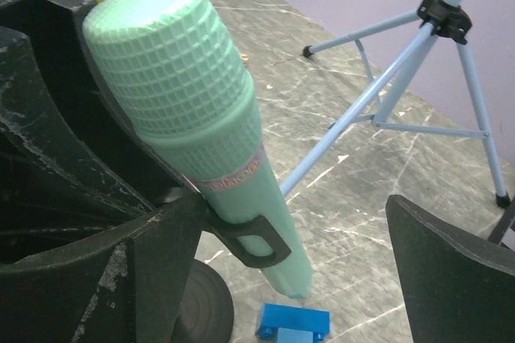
Two claims: the mint-green microphone at (176, 75) is to the left of the blue-and-white block at (287, 323), or the mint-green microphone at (176, 75) is to the right of the blue-and-white block at (287, 323), from the camera's view. Which direction appears in the false claim: right or left? Answer: Right.
Suppose a light puff of air blows the blue-and-white block at (287, 323) slightly toward the camera's right. Do the blue-and-white block at (287, 323) and the mint-green microphone at (176, 75) end up closer together or further apart? Answer: Further apart.
With depth measured from the camera, does `depth(the mint-green microphone at (176, 75)) < depth(the blue-and-white block at (287, 323))` hold? Answer: Yes.
If both were identical tools, which would look larger to this wrist camera, the blue-and-white block at (287, 323) or the mint-green microphone at (176, 75)? Answer: The mint-green microphone.
